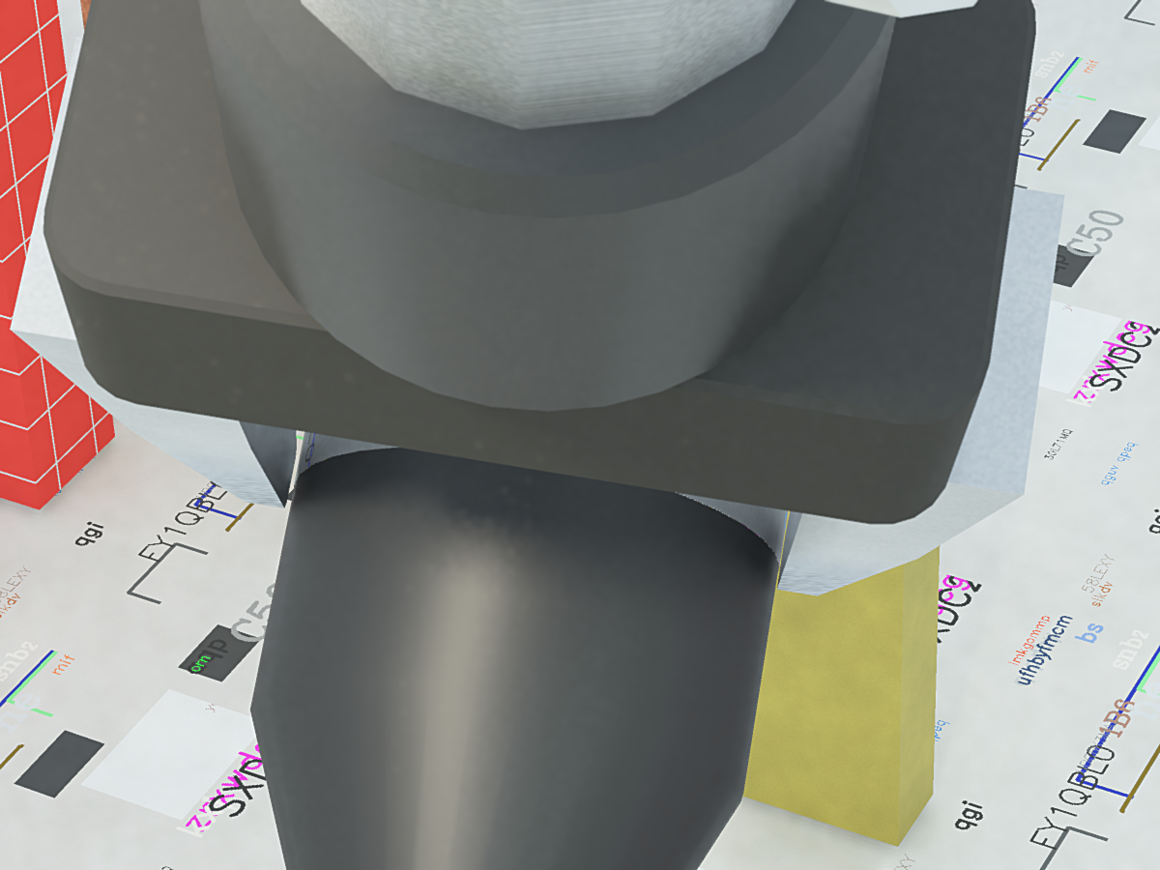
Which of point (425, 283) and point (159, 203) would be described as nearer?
point (425, 283)

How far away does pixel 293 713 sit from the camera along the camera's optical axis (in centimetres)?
56.4

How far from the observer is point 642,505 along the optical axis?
1.840 feet

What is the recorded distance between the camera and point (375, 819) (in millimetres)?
554

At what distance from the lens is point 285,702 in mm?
565

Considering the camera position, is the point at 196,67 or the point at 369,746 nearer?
the point at 196,67

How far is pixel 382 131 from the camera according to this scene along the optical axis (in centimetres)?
36.7

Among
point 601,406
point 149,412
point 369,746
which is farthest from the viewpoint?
point 369,746

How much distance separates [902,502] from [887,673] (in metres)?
1.400

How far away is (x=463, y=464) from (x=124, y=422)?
0.057 metres

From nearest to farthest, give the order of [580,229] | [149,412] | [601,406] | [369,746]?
[580,229] → [601,406] → [149,412] → [369,746]

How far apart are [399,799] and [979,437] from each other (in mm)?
120

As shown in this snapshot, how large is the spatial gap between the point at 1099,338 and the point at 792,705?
1.510 ft

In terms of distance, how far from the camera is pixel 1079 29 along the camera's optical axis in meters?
2.542

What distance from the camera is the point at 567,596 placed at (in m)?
0.554

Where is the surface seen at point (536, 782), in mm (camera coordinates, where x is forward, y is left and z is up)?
(550, 6, -50)

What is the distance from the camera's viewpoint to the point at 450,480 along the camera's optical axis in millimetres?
560

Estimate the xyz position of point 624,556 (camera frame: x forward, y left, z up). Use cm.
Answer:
(55.8, -0.7, -1.8)

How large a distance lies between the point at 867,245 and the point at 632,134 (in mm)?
71

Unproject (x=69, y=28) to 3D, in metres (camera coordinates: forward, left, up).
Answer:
(2.588, 0.344, 0.274)

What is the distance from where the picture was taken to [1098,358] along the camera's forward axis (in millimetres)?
2244

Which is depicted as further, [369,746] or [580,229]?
[369,746]
